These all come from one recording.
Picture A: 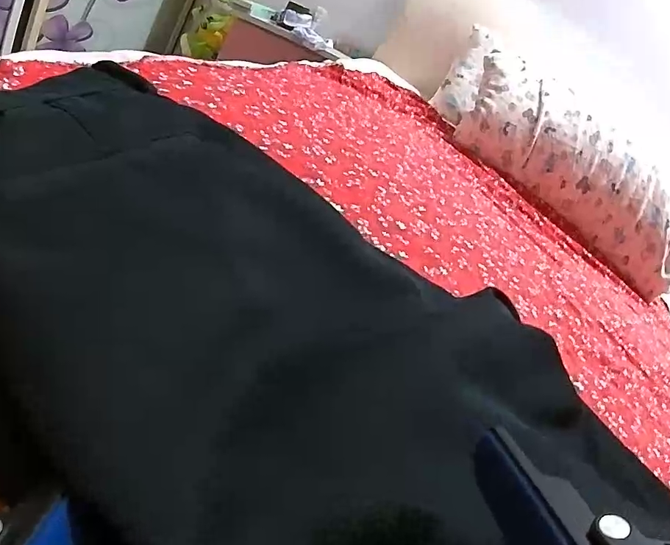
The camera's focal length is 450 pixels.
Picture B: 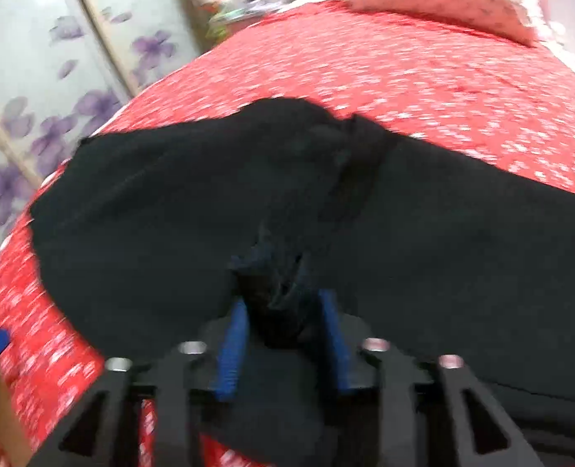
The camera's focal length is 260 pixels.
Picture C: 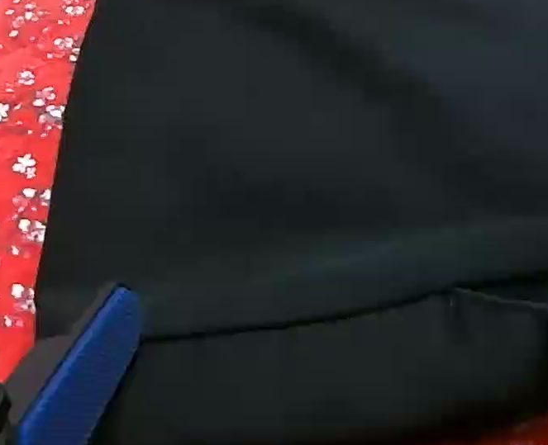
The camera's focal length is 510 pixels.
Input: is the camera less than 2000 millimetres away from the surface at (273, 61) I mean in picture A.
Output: Yes
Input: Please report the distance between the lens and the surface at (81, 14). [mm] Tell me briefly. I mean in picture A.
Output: Estimated at 1216 millimetres.
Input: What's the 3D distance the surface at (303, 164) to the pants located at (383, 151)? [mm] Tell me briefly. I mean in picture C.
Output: Estimated: 26 millimetres.
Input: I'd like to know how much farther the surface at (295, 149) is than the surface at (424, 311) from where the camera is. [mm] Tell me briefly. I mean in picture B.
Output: About 72 millimetres further away.
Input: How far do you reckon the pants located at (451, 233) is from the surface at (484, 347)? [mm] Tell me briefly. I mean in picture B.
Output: 63 millimetres or so.
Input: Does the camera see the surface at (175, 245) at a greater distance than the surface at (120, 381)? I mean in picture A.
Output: Yes
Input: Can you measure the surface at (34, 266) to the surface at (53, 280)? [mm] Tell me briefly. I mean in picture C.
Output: My estimate is 30 millimetres.
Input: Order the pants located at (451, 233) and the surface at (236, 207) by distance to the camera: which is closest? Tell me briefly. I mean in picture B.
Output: The pants located at (451, 233), it seems.
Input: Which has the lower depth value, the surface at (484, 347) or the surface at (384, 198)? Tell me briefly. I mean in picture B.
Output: The surface at (484, 347) is the nearer one.
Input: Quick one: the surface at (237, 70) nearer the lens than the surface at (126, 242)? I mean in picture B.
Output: No
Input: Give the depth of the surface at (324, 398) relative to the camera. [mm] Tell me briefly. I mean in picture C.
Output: 114 millimetres or so.
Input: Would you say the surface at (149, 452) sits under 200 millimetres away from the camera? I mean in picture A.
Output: Yes
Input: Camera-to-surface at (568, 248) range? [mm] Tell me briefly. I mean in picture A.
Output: I'd estimate 831 millimetres.
